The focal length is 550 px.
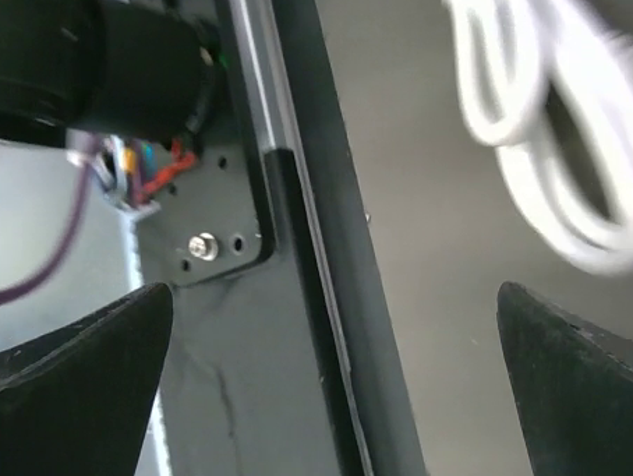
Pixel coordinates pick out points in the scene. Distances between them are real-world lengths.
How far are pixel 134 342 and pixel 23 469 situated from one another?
43 millimetres

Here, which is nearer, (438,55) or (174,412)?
(438,55)

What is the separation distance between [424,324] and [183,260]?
13.3 cm

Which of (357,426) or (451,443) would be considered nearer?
(451,443)

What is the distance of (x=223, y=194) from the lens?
0.851 feet

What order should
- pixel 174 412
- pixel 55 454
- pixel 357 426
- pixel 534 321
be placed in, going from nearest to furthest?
pixel 55 454 → pixel 534 321 → pixel 357 426 → pixel 174 412

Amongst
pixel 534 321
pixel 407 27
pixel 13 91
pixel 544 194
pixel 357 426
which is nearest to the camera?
pixel 534 321

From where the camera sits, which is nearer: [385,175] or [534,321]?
[534,321]

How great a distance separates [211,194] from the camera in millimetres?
266

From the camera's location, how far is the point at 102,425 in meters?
0.109

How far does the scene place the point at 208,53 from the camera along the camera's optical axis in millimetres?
259

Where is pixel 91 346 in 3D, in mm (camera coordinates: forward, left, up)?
(103, 41, -20)

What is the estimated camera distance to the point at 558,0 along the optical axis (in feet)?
0.450

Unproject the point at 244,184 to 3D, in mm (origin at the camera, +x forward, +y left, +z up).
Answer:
(250, 32, 24)

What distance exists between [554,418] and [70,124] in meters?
0.198

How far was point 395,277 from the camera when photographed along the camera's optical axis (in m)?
0.212

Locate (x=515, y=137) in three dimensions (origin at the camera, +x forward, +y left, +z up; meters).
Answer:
(0.148, -0.055, 0.028)

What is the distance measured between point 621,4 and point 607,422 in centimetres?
12.9

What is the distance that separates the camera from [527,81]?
13.8cm

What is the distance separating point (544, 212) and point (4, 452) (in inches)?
5.29

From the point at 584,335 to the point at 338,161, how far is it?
0.154 m

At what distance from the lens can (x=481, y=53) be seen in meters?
0.163

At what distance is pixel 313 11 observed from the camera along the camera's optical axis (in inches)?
10.11
